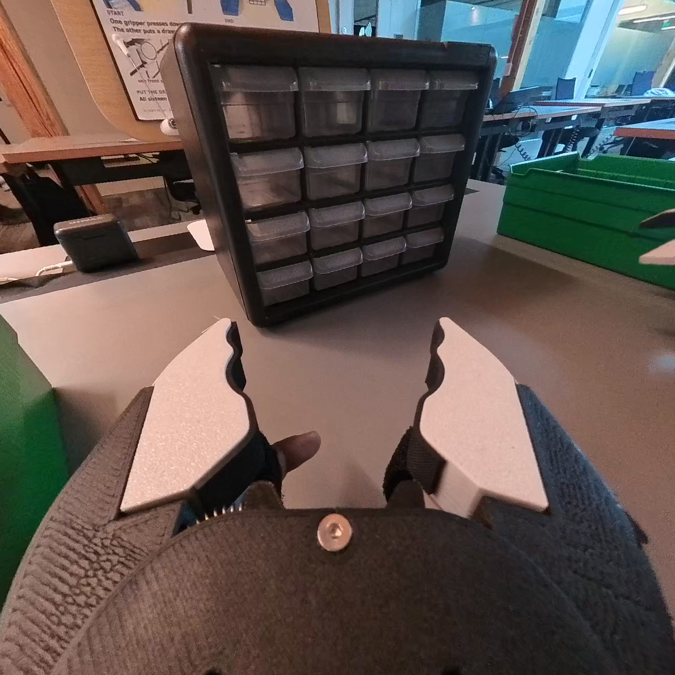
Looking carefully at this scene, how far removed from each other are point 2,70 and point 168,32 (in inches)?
91.19

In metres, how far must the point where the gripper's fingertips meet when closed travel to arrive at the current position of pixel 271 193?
0.149

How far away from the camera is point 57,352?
0.272m

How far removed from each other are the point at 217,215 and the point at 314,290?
4.62 inches

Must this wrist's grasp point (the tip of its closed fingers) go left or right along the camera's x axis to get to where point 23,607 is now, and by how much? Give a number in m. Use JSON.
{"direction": "left", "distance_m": 0.049}

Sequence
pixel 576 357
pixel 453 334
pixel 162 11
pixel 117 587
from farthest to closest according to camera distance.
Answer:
pixel 162 11
pixel 576 357
pixel 453 334
pixel 117 587

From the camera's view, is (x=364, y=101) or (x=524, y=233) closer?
(x=364, y=101)

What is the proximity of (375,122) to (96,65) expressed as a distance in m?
0.351

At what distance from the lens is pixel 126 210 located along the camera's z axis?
9.875 ft

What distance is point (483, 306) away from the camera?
1.059ft

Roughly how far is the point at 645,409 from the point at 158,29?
2.078ft

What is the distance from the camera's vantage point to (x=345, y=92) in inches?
8.50

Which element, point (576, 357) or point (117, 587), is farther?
point (576, 357)

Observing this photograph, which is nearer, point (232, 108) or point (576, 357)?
point (232, 108)

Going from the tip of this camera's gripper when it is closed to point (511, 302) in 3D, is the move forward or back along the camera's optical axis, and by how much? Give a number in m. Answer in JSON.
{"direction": "forward", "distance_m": 0.184}

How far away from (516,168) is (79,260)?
64.8 cm

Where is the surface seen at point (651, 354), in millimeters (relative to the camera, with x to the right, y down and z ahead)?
(285, 16, 257)

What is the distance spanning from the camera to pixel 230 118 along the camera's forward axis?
0.191 metres

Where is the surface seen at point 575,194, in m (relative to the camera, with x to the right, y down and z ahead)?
(0.312, -0.188, 0.371)

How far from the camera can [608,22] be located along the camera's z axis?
465.7cm

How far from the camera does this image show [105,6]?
317 millimetres

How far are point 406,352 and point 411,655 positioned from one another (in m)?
0.236

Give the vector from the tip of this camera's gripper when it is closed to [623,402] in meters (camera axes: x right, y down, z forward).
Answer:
(0.221, 0.060, 0.075)

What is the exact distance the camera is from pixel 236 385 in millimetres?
97

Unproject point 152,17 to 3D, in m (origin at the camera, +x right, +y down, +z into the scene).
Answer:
(-0.220, -0.381, 0.337)

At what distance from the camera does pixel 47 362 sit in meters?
0.262

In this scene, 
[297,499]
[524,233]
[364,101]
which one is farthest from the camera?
[524,233]
